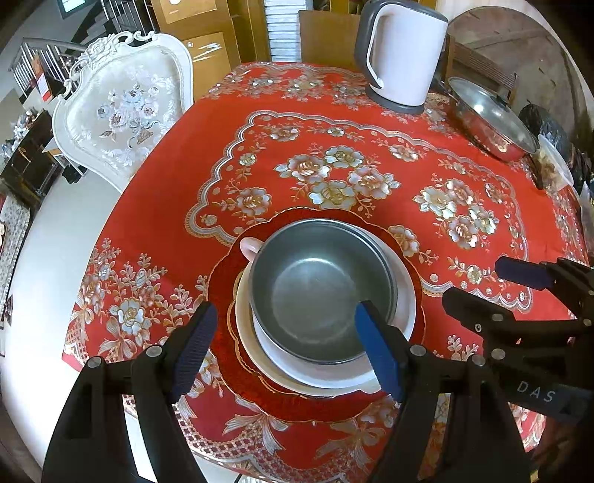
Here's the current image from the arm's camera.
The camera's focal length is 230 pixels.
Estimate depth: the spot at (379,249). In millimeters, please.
161 millimeters
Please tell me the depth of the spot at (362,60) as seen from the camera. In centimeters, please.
28.4 centimeters
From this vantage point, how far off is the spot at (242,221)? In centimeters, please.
28.4 centimeters
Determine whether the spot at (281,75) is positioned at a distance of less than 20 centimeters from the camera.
no
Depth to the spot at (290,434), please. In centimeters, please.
17.7 centimeters
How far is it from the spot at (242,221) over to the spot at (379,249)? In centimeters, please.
17.8 centimeters
